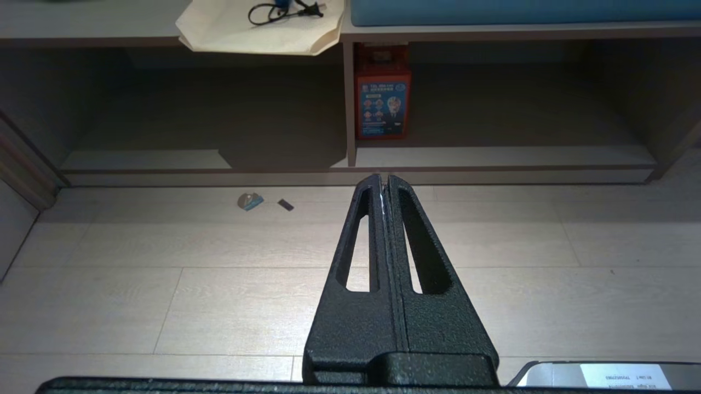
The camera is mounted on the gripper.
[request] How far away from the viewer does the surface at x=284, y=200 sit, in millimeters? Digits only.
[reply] 956
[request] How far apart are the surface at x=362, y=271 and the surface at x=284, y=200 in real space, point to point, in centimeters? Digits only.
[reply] 29.6
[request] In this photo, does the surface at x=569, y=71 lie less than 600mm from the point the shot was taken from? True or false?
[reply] False
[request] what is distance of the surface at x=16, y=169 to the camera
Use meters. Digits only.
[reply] 0.873
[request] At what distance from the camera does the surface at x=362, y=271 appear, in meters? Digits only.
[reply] 0.818
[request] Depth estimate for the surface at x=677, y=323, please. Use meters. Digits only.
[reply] 0.727
